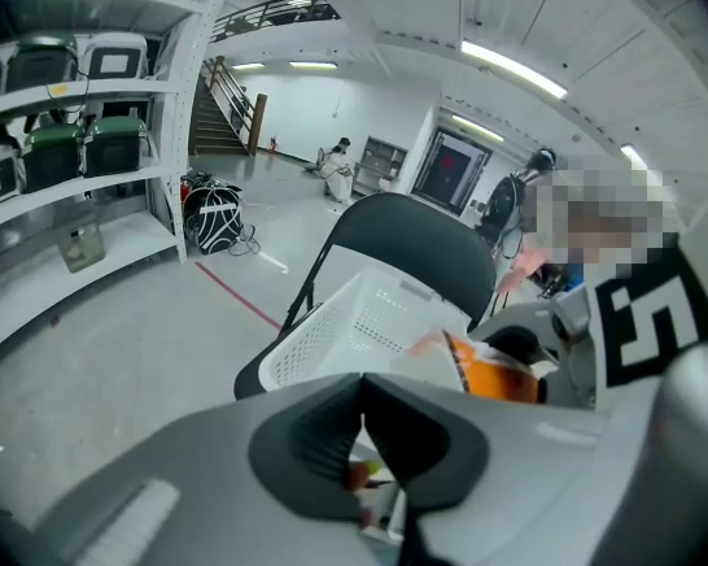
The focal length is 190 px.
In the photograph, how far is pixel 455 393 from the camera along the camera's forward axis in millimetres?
74

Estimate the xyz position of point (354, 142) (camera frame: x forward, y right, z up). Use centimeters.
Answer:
(354.2, -0.1, 294.7)

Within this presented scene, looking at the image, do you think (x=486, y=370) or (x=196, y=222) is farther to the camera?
(x=196, y=222)

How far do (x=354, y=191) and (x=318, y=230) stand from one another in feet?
7.995

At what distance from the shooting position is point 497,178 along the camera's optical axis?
4358 mm

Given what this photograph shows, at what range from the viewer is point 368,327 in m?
0.523

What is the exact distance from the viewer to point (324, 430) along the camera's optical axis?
0.074 metres

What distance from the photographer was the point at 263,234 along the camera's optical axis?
1.607 meters

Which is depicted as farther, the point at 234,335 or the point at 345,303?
the point at 234,335

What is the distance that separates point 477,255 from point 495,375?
15.39 inches

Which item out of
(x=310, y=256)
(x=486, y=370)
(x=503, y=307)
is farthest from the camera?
(x=503, y=307)

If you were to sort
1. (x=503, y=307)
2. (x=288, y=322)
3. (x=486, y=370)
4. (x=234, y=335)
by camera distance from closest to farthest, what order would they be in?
(x=486, y=370) → (x=288, y=322) → (x=234, y=335) → (x=503, y=307)

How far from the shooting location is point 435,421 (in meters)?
0.063

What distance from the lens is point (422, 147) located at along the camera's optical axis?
3857 millimetres

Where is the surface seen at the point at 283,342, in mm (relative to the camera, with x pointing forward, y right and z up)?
(230, -87, -73)

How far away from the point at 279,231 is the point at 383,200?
59.44 inches

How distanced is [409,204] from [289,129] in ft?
17.011

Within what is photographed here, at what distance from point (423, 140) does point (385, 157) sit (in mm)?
1161

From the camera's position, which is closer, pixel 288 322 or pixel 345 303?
pixel 345 303

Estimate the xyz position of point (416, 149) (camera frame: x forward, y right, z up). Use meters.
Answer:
(3.531, 1.325, 2.822)

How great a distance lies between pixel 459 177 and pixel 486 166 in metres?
0.861

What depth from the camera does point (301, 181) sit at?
2914mm

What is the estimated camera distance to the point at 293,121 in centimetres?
375.0
